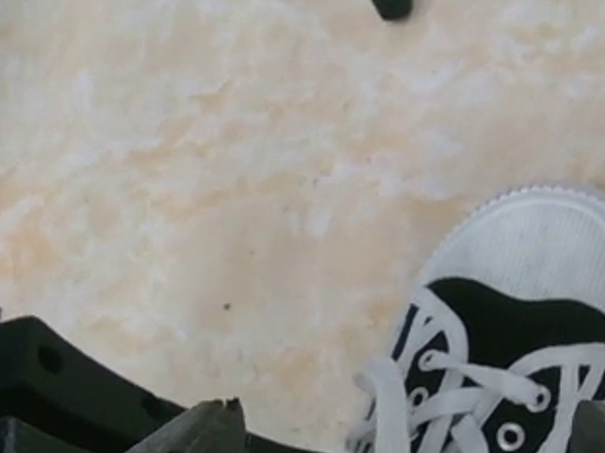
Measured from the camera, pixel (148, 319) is 16.9 inches away.
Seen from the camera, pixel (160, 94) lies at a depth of 18.6 inches.
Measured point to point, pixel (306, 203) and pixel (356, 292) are 2.1 inches apart.
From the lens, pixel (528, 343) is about 11.0 inches away.
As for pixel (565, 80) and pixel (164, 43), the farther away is pixel (164, 43).
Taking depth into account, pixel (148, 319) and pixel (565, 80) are 9.0 inches apart.
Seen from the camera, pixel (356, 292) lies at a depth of 14.6 inches.
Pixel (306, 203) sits 15.8 inches from the camera.
